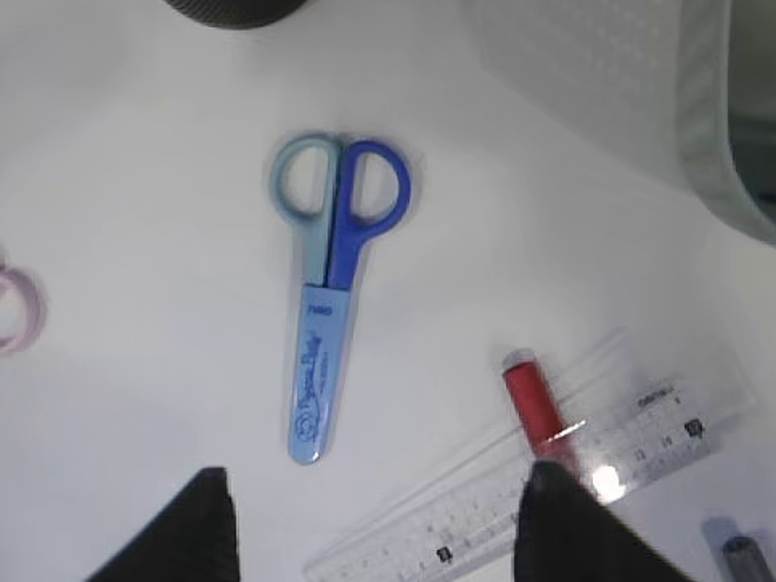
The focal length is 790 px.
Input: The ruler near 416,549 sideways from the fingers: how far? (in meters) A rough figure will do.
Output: 0.02 to the right
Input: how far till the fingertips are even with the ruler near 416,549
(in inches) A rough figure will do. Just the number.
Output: 5
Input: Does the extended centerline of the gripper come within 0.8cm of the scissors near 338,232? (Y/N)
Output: N
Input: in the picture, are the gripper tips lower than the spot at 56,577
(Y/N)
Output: N
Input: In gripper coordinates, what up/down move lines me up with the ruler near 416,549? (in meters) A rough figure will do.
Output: 0.13 down
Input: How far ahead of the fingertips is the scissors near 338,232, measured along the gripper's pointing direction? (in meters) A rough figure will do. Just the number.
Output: 0.18
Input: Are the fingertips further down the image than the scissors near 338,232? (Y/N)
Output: Y
